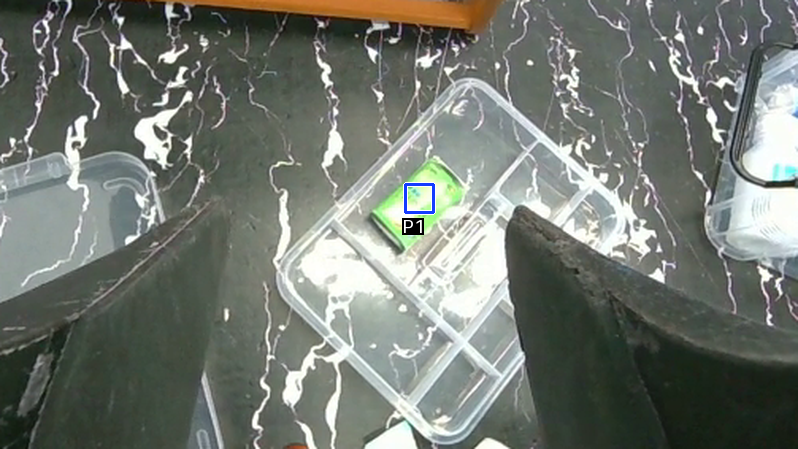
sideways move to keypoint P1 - 3.3cm to the right
